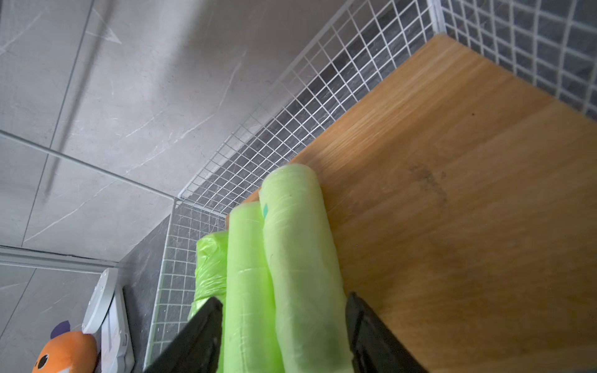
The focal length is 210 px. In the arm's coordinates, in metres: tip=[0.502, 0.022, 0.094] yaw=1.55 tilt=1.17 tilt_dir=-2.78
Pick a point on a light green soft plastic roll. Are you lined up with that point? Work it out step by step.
Light green soft plastic roll: at (301, 255)
Where the gripper would land if it went straight down: (316, 308)
Error right in the picture ≈ -0.008 m
Error up in the picture ≈ 0.027 m
Picture right, in the arm's axes = (cos(yaw), sin(yaw)) = (cos(1.55), sin(1.55)) = (0.021, 1.000)
Picture up, in the arm's axes = (-sin(yaw), cos(yaw)) = (-1.000, 0.021)
Move = error right · picture right + error up · picture up = -0.008 · (0.021, 1.000) + 0.027 · (-1.000, 0.021) = (-0.027, -0.007) m
Goal = tip + move = (0.502, 0.022) + (-0.027, -0.007) = (0.475, 0.015) m
Distance to move = √((-0.027)² + (-0.007)²) = 0.028 m
Lined up (within 0.02 m)? 0.028 ≥ 0.02, so no
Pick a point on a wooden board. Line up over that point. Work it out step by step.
Wooden board: at (455, 166)
Where the gripper would land if it went straight down: (316, 308)
Error right in the picture ≈ 0.080 m
Error up in the picture ≈ 0.070 m
Picture right, in the arm's axes = (cos(yaw), sin(yaw)) = (cos(1.55), sin(1.55)) = (0.021, 1.000)
Picture up, in the arm's axes = (-sin(yaw), cos(yaw)) = (-1.000, 0.021)
Move = error right · picture right + error up · picture up = 0.080 · (0.021, 1.000) + 0.070 · (-1.000, 0.021) = (-0.068, 0.081) m
Goal = tip + move = (0.502, 0.022) + (-0.068, 0.081) = (0.434, 0.103) m
Distance to move = √((-0.068)² + 0.081²) = 0.106 m
Lined up to begin with (within 0.02 m)? 0.106 ≥ 0.02, so no
